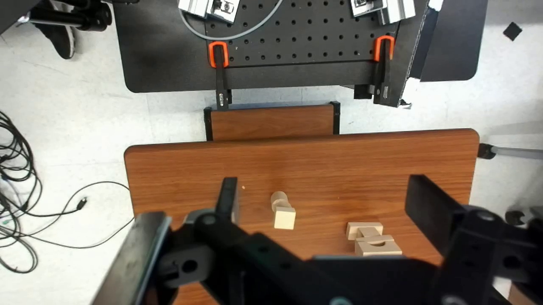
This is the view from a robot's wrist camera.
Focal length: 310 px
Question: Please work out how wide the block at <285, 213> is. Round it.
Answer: about 3 cm

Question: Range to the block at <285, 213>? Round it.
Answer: about 47 cm

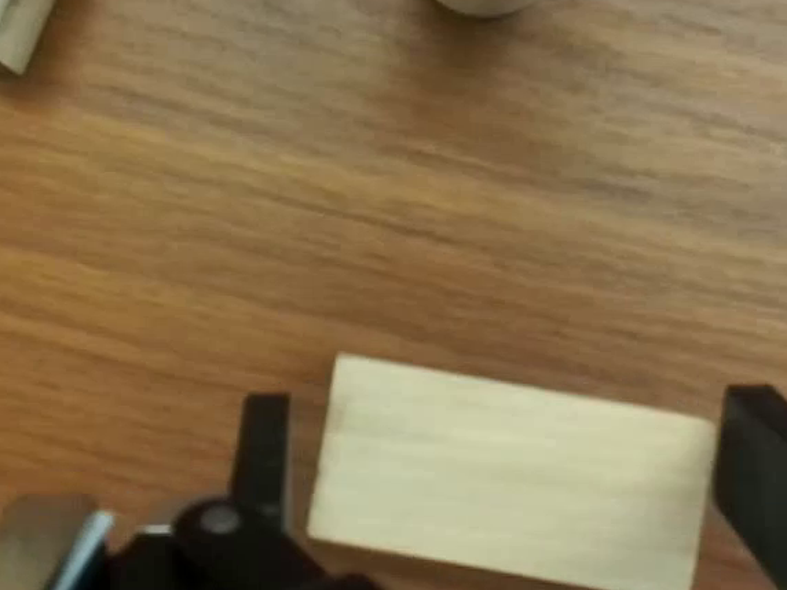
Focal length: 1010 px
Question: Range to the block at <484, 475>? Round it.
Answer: about 16 cm

